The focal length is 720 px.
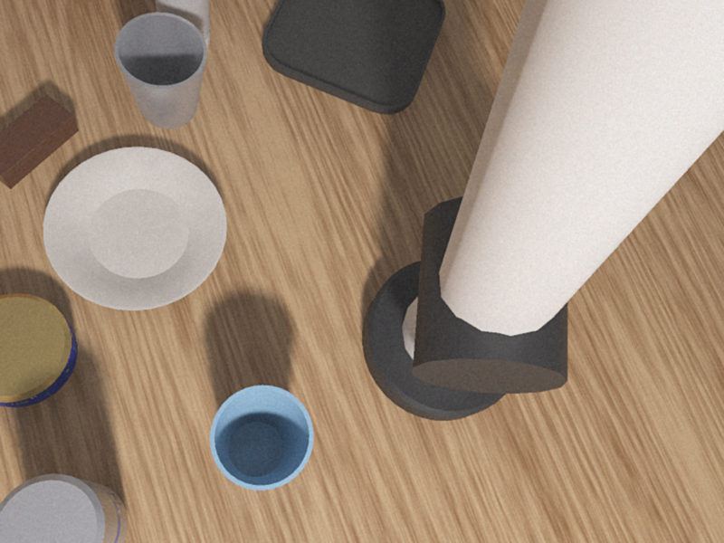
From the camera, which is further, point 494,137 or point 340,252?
point 340,252

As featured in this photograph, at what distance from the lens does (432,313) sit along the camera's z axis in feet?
1.571

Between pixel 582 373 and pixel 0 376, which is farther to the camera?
pixel 582 373

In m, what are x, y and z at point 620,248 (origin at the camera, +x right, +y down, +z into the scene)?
(0.256, -0.023, 0.709)

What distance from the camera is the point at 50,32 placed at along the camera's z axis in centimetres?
67.3

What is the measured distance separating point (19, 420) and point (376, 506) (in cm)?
29.1

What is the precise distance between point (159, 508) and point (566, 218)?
414 millimetres

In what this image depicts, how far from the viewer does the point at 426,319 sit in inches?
19.08

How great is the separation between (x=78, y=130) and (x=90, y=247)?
11.5cm

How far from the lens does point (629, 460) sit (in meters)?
0.640

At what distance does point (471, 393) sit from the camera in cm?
59.7

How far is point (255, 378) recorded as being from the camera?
60.3 centimetres

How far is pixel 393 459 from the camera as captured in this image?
1.976 ft

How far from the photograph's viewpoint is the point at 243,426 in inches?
23.03

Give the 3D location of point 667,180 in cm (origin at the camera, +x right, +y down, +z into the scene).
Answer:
(11.2, -3.3, 26.2)

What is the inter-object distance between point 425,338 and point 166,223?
0.903 feet

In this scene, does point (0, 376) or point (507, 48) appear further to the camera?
point (507, 48)
